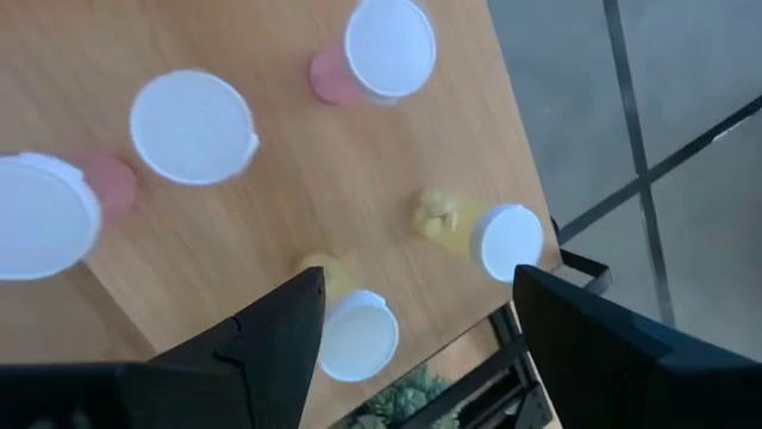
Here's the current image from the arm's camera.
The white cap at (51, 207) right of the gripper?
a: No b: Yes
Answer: a
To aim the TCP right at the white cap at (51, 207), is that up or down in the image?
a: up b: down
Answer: a
